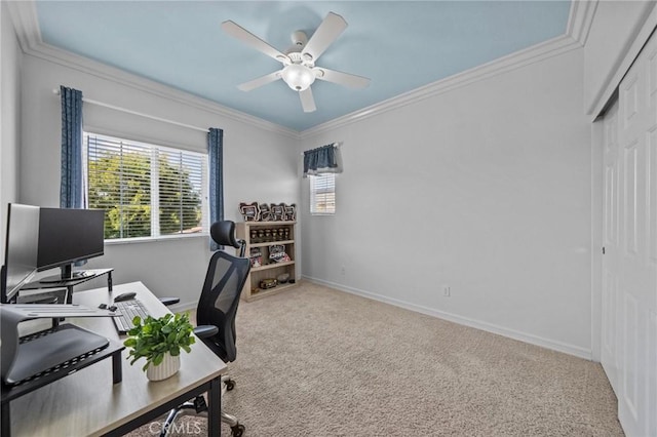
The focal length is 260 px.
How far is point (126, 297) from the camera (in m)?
1.740
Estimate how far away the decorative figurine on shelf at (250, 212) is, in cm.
384.2
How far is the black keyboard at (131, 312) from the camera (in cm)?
148.4
